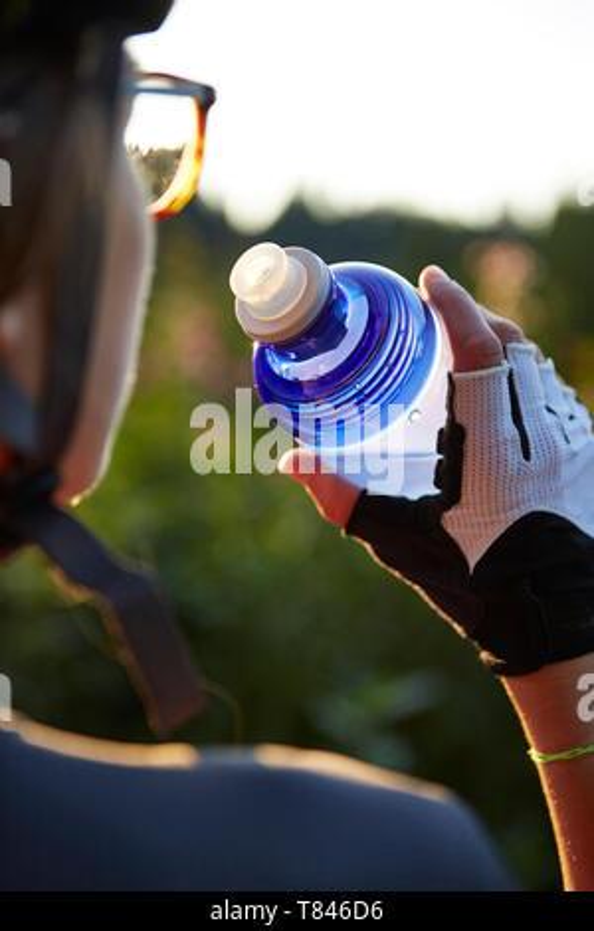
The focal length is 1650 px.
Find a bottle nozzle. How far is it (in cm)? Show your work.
Location: (268, 280)
Edges: (240, 258), (294, 302)
Size in the image = sqrt((294 - 240)^2 + (302 - 258)^2) = 70 px
Physical size: about 2.7 cm
Depth = focal length * physical size / size in the image = 1650 * 2.7 / 70 = 63.6 cm
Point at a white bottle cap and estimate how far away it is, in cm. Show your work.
Location: (278, 290)
Edges: (240, 323), (315, 256)
Size in the image = sqrt((315 - 240)^2 + (323 - 256)^2) = 101 px
Physical size: about 3.9 cm
Depth = focal length * physical size / size in the image = 1650 * 3.9 / 101 = 63.7 cm
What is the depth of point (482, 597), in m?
0.634
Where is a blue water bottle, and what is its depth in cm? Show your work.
Location: (347, 363)
Edges: (260, 244), (434, 490)
Size in the image = sqrt((434 - 260)^2 + (490 - 244)^2) = 301 px
Physical size: about 12.3 cm
Depth = focal length * physical size / size in the image = 1650 * 12.3 / 301 = 67.4 cm
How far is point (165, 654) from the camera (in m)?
0.477
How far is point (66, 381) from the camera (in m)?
0.467
